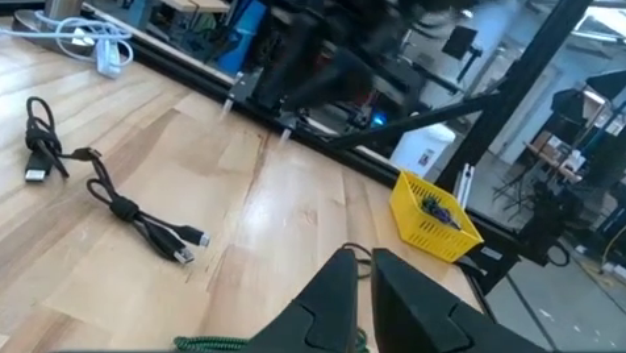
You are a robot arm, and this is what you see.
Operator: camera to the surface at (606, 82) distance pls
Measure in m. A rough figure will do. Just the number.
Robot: 4.0
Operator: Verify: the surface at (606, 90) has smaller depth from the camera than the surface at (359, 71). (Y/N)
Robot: N
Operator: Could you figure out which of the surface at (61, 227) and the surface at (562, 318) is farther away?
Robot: surface at (562, 318)
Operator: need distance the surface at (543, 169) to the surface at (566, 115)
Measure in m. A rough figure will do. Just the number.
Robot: 0.6
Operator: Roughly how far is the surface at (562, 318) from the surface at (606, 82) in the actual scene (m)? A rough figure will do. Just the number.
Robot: 2.4
